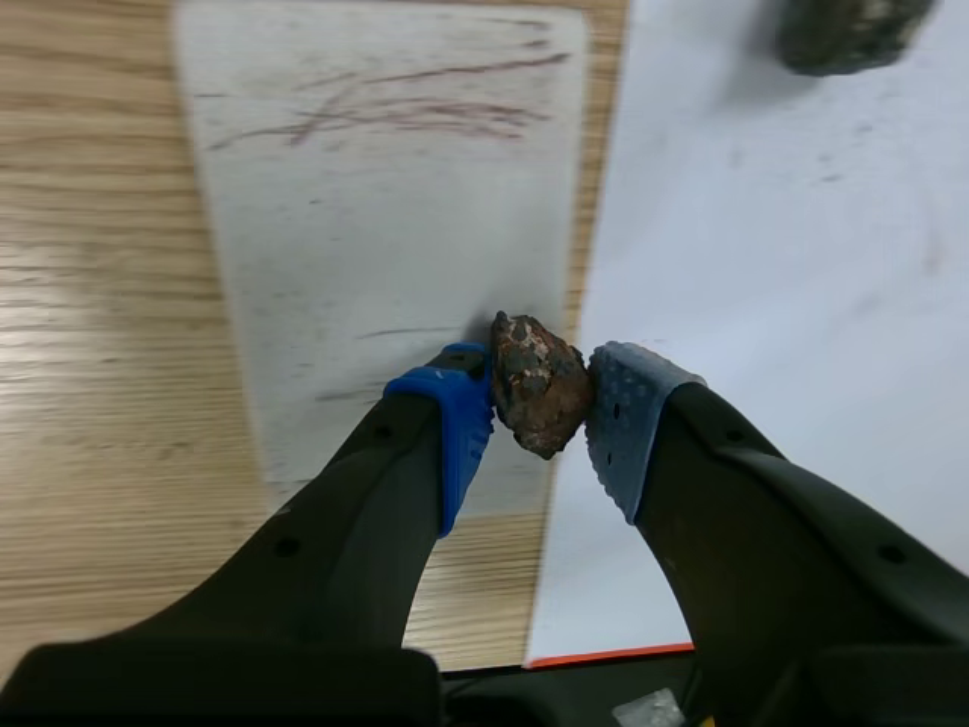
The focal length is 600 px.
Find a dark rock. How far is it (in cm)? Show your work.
Pixel: (848, 28)
Endpoints: (774, 38), (913, 38)
Size in pixels = 913 - 774 = 139 px
Real size: about 2.1 cm
Distance = focal length * real size / size in pixels = 600 * 2.1 / 139 = 9.1 cm
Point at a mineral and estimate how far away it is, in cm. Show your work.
Pixel: (538, 383)
Endpoints: (491, 355), (581, 421)
Size in pixels = sqrt((581 - 491)^2 + (421 - 355)^2) = 112 px
Real size: about 2.5 cm
Distance = focal length * real size / size in pixels = 600 * 2.5 / 112 = 13.4 cm
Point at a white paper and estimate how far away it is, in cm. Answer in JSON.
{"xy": [788, 273], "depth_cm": 12.6}
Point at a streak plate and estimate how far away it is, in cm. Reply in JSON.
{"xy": [380, 227], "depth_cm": 9.9}
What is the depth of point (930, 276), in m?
0.13
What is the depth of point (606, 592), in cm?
17.4
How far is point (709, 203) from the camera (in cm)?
11.6
